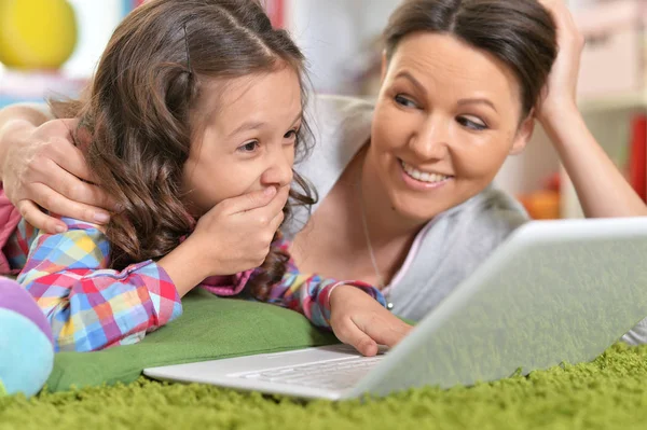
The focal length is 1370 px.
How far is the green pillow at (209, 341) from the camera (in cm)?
114.9
